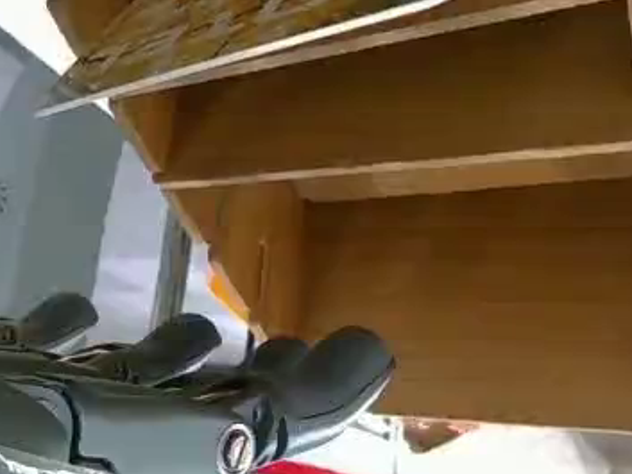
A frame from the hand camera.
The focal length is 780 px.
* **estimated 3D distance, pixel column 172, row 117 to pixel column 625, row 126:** 8.3 cm
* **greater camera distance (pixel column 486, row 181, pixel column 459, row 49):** Pixel column 486, row 181
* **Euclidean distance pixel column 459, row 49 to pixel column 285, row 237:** 7.9 cm
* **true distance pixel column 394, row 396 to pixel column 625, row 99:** 9.2 cm
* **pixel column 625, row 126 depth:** 11.7 cm
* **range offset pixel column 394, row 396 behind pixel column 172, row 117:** 2.9 cm
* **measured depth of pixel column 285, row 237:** 20.1 cm
